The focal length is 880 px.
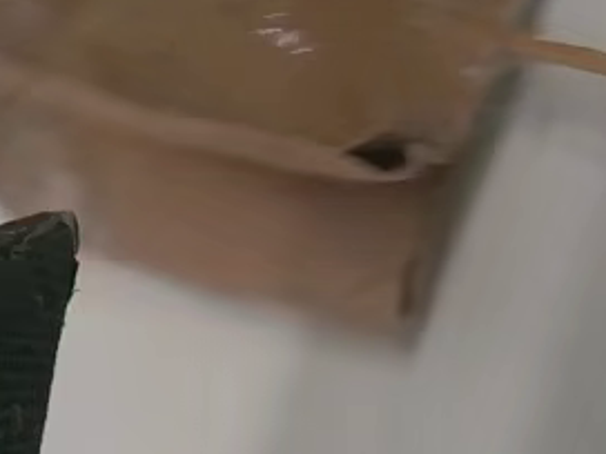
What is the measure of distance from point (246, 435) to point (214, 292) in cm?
3.4

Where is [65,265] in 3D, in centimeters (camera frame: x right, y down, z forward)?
(-2.6, 0.4, 9.8)

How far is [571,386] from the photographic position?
0.549 feet

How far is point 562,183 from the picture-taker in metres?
0.18

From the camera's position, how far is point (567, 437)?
0.538ft

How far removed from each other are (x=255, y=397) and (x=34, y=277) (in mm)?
113

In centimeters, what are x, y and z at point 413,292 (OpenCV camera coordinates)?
(2.3, 1.4, 18.7)

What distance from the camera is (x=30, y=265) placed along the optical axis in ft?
0.29

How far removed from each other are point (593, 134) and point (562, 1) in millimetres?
39

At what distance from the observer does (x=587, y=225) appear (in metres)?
0.18

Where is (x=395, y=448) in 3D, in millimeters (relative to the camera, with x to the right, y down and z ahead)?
(19, 44, 180)

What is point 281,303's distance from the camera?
0.20 m

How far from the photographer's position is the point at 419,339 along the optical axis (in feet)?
0.61

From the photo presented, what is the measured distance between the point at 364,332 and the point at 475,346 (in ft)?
0.08

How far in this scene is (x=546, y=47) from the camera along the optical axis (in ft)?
0.63

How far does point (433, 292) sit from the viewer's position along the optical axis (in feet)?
0.62
